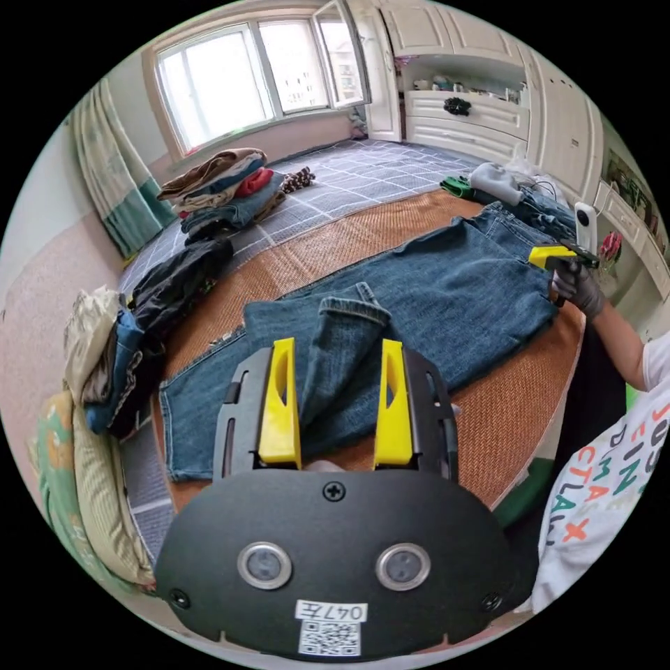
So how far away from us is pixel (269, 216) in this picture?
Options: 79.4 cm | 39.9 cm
79.4 cm

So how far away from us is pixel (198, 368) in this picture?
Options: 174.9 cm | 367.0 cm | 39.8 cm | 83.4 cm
39.8 cm

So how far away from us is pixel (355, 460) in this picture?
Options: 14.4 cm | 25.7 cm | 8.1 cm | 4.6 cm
25.7 cm

